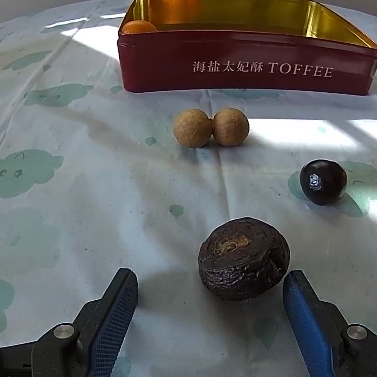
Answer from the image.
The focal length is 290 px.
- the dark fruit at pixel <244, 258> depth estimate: 10.3 cm
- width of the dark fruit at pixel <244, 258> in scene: 3.7 cm
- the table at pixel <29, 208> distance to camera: 14.7 cm
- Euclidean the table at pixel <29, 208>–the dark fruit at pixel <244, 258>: 12.8 cm
